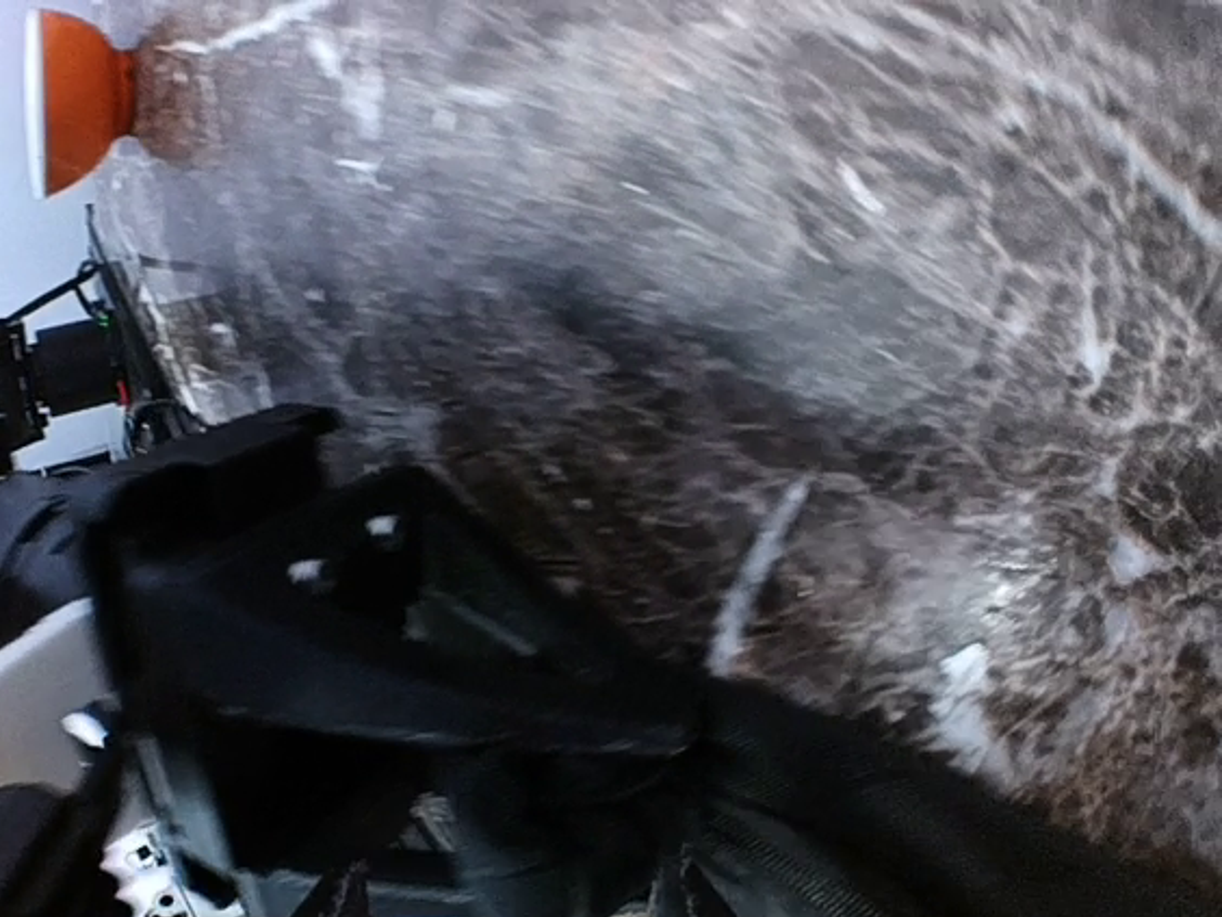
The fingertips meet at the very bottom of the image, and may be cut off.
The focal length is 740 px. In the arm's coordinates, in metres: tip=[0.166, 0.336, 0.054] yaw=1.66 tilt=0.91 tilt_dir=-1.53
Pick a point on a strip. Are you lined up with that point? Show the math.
Strip: pixel (963, 848)
Spot straight below the gripper: (610, 837)
Offset right in the picture ≈ 0.044 m
Offset up in the picture ≈ 0.014 m
Picture right, in the arm's axes = (cos(yaw), sin(yaw)) = (cos(1.66), sin(1.66)) = (-0.089, 0.996)
Picture up, in the arm's axes = (-sin(yaw), cos(yaw)) = (-0.996, -0.089)
Move = offset right × picture right + offset up × picture up = 0.044 × (-0.089, 0.996) + 0.014 × (-0.996, -0.089) = (-0.018, 0.043) m
New position = tip + move = (0.166, 0.336) + (-0.018, 0.043) = (0.148, 0.379) m
Distance to move = √((-0.018)² + 0.043²) = 0.047 m
Lined up (within 0.02 m)? 0.047 ≥ 0.02, so no
